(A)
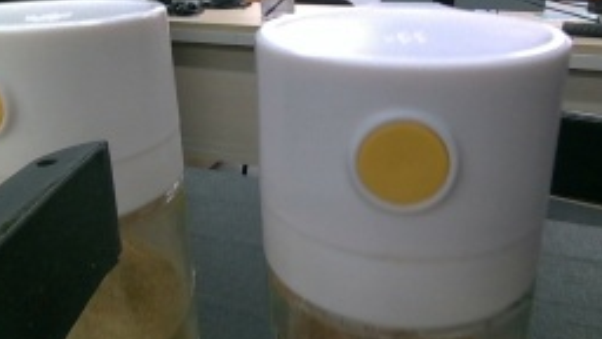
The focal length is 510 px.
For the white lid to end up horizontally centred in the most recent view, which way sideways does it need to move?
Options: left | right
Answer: right
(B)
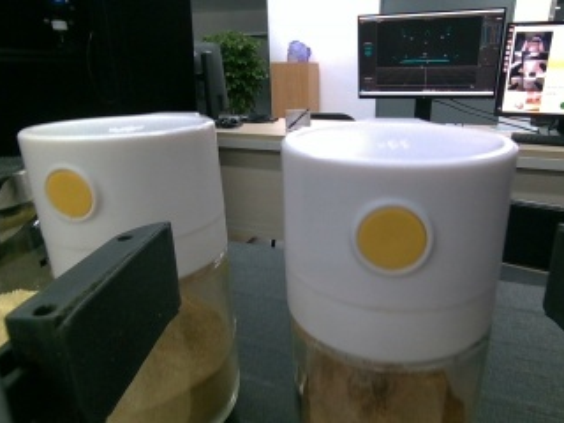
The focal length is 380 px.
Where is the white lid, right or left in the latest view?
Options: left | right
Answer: left
